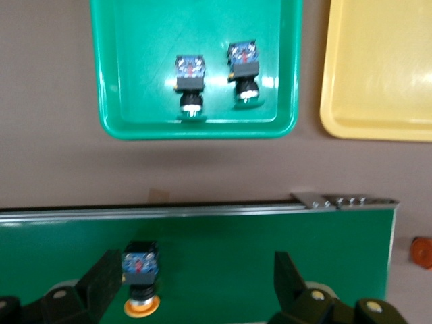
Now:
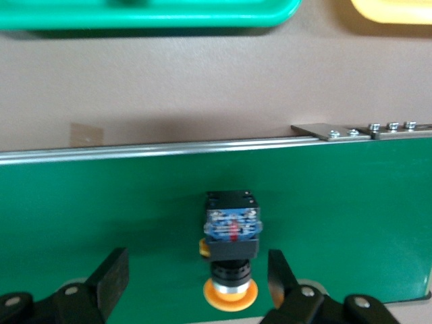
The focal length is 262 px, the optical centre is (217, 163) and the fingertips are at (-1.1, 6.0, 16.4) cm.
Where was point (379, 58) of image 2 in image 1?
[346, 153]
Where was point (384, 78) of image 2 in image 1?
[350, 165]
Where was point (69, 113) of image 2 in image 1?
[149, 182]
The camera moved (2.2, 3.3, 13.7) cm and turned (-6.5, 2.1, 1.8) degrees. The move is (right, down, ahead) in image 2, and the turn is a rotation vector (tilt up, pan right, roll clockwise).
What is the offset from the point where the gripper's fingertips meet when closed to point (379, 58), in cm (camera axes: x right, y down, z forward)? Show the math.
Match in image 1: (346, 153)
Lens distortion: small
Without the rotation = (346, 153) rotated by (6.5, -2.1, -1.8) degrees = (335, 120)
Shift in y = 120 - 58 = 62 px
Pixels from centre = 120 - 163 = -43 px
Depth = (focal length * move down - pixels from centre * move ahead) / shift = (262 * 3.3 - (-43) * 13.7) / 62 = (864.6 - (-589.1)) / 62 = 1453.7 / 62 = 23.4 cm
Right of the camera ≈ 14.6 cm
Down from the camera ≈ -9.5 cm
Offset = (right, down, depth) - fingertips = (14.6, -9.5, 23.4) - (-1.1, 6.0, 16.4) = (15.7, -15.5, 7.0) cm
Between the fingers? no
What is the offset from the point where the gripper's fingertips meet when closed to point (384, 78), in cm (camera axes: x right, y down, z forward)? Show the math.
Match in image 1: (350, 165)
Lens distortion: small
Without the rotation = (350, 165) rotated by (6.5, -2.1, -1.8) degrees = (338, 131)
Shift in y = 131 - 78 = 53 px
Pixels from centre = 131 - 163 = -32 px
Depth = (focal length * move down - pixels from centre * move ahead) / shift = (262 * 3.3 - (-32) * 13.7) / 53 = (864.6 - (-438.4)) / 53 = 1303 / 53 = 24.6 cm
Right of the camera ≈ 15.9 cm
Down from the camera ≈ -8.0 cm
Offset = (right, down, depth) - fingertips = (15.9, -8.0, 24.6) - (-1.1, 6.0, 16.4) = (17.0, -14.0, 8.2) cm
Between the fingers? no
